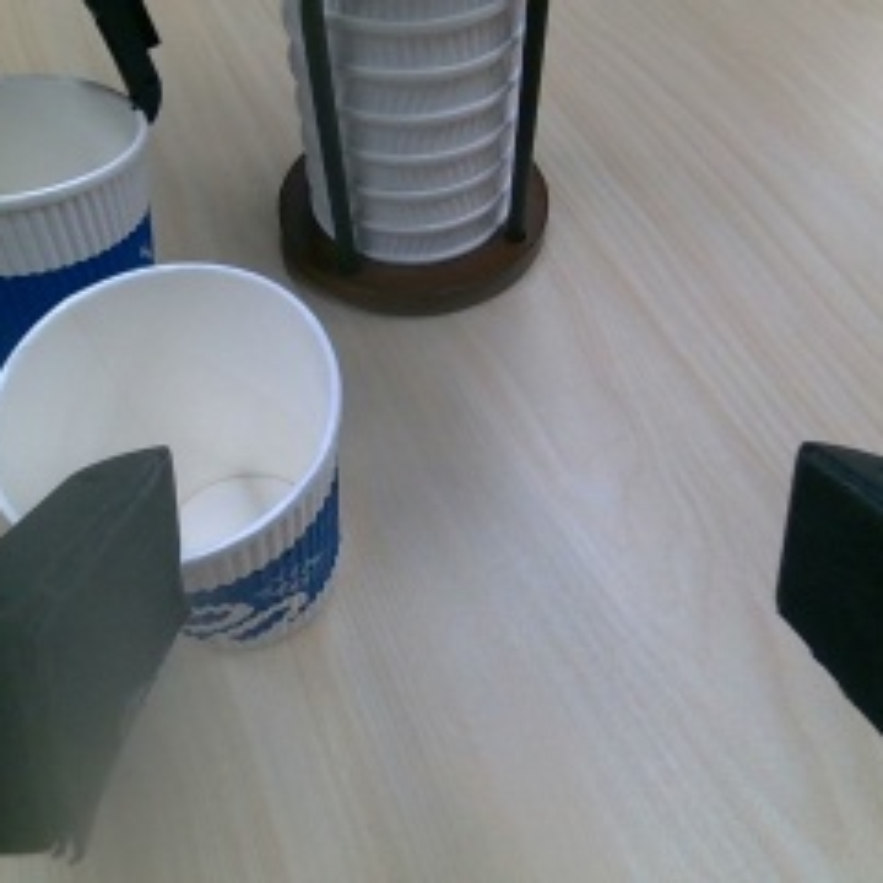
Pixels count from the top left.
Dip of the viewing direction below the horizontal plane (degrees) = 59 deg
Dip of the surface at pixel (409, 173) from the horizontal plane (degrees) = 90 deg
